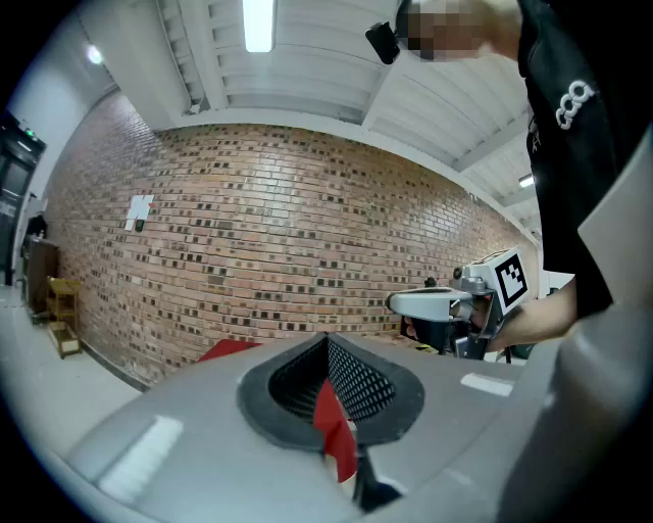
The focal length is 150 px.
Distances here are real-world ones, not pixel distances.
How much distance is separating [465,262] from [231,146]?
8.317 ft

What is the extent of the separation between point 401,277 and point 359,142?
128.9cm

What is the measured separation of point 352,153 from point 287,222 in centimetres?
87.1

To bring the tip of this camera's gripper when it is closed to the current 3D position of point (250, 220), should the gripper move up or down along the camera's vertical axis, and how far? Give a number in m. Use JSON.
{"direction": "up", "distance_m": 0.304}

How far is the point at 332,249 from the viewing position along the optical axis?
1.047m

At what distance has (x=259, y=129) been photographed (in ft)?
3.510

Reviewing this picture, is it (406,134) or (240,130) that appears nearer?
(240,130)

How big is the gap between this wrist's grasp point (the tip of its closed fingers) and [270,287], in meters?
0.906

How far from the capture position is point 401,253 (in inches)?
45.87

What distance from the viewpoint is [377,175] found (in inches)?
48.54

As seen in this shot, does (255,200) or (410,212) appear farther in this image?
(410,212)

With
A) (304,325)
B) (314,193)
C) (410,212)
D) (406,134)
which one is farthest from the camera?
(406,134)

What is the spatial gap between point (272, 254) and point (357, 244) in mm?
587

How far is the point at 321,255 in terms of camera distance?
1026mm

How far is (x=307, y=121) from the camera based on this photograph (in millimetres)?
1187

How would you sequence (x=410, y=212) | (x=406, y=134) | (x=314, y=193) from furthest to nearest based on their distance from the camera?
1. (x=406, y=134)
2. (x=410, y=212)
3. (x=314, y=193)

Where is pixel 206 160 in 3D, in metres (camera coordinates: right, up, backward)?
(-0.974, 0.782, -0.937)

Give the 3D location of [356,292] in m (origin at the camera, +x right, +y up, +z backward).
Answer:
(0.203, -0.243, -1.041)

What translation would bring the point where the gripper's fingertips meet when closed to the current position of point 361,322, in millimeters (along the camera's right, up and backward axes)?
(233, -400, -909)

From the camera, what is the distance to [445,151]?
155.5 cm

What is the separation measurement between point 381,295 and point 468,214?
1.663 meters

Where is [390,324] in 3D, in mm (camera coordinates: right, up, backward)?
(475, -504, -1063)

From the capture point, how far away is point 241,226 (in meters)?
0.941

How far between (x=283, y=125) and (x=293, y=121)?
0.118 meters

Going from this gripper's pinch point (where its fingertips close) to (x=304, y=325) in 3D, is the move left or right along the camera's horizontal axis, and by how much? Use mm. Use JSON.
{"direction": "left", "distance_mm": 153}

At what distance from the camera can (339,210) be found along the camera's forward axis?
1.101 metres

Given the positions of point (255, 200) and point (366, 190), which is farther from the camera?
point (366, 190)
